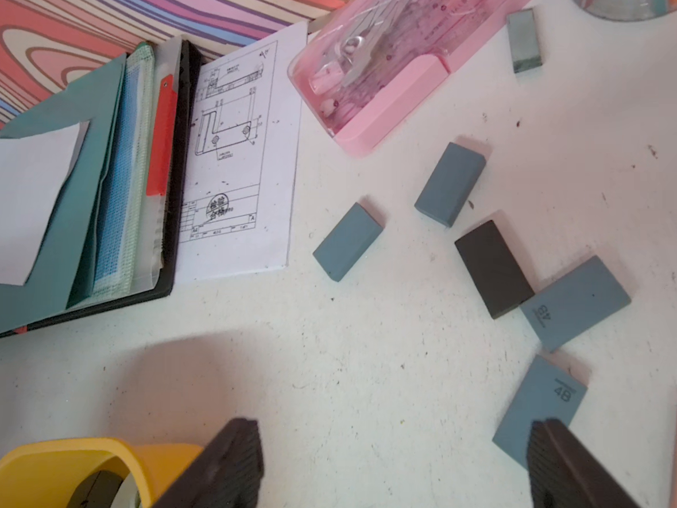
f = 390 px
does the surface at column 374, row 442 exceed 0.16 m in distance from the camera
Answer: Yes.
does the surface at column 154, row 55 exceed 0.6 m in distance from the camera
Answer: No.
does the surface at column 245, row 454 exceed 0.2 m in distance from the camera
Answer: No.
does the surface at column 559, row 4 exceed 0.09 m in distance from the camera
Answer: Yes.
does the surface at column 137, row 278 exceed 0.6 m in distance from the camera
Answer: No.
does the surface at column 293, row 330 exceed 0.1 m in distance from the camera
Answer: Yes.
